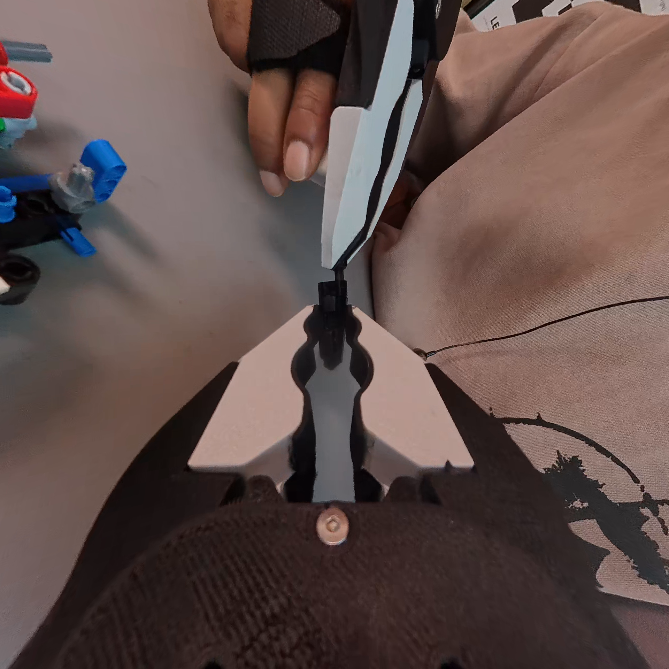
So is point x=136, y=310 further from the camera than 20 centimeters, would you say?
No.
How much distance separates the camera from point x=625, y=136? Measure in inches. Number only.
8.1
